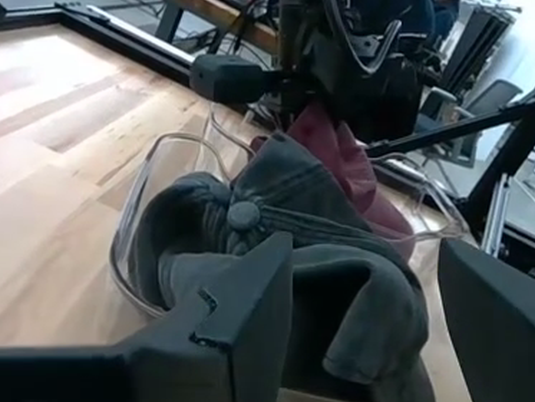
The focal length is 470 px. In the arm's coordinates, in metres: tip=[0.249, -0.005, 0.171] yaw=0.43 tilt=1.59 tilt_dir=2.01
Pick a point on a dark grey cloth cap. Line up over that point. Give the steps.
Dark grey cloth cap: at (210, 218)
Where the gripper would land: below the picture
Offset right in the picture ≈ -0.049 m
Offset up in the picture ≈ 0.149 m
Picture right, in the arm's axes = (cos(yaw), sin(yaw)) = (cos(0.43), sin(0.43)) = (0.909, 0.417)
Picture up, in the arm's axes = (-sin(yaw), cos(yaw)) = (-0.417, 0.909)
Move = offset right * picture right + offset up * picture up = -0.049 * (0.909, 0.417) + 0.149 * (-0.417, 0.909) = (-0.107, 0.115) m
Target = tip + move = (0.249, -0.005) + (-0.107, 0.115) = (0.142, 0.110) m
Distance to move = sqrt((-0.107)^2 + 0.115^2) = 0.157 m
Lined up before moving (within 0.02 m)? 0.157 >= 0.02, so no
